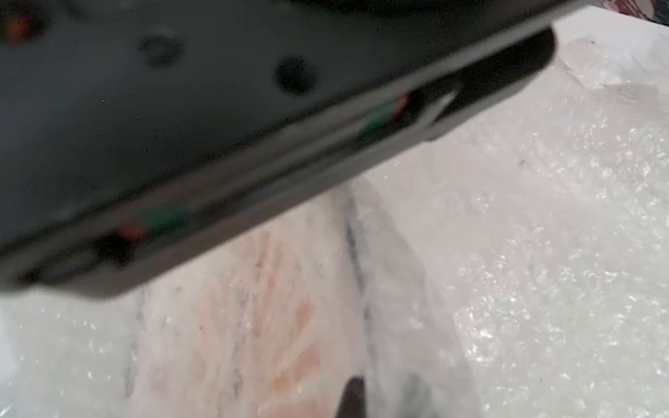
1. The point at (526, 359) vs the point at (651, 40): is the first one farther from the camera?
no
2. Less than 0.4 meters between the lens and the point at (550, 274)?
yes
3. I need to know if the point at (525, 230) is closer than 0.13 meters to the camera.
no
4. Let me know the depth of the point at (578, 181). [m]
0.289 meters
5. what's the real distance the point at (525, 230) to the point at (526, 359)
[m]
0.067 meters
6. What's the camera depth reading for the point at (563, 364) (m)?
0.231 meters
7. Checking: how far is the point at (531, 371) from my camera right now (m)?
0.233 meters
